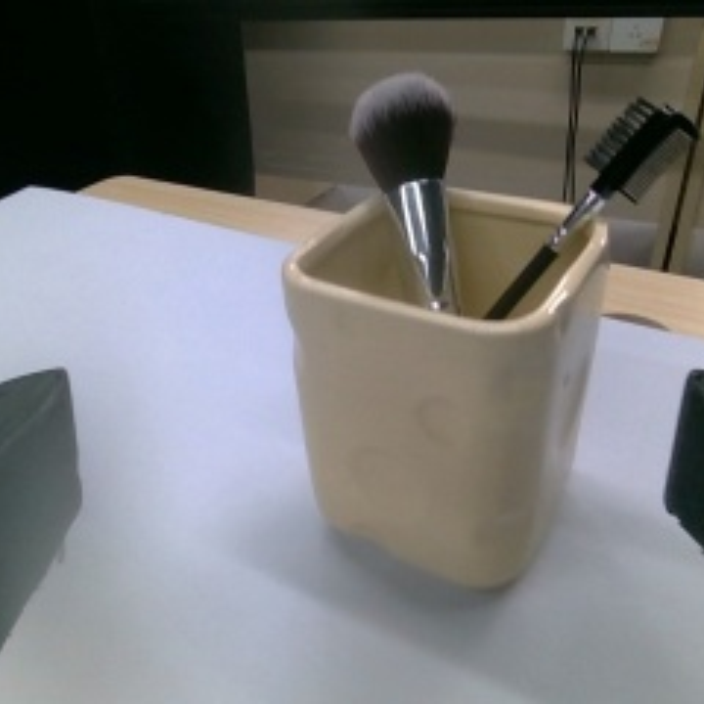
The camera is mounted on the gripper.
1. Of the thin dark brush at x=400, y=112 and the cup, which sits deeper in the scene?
The thin dark brush.
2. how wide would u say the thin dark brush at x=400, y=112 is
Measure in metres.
Around 0.033 m.
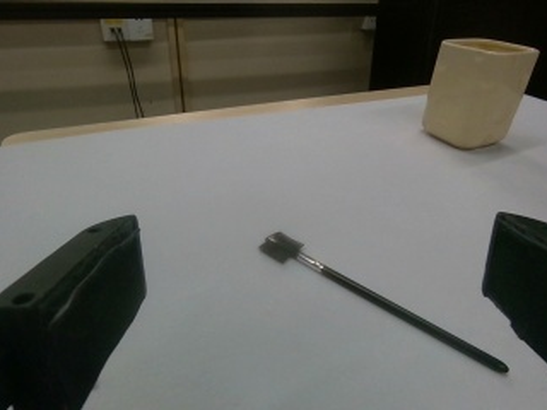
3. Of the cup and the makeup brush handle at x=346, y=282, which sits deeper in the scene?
The cup.
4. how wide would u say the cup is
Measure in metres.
Around 0.098 m.
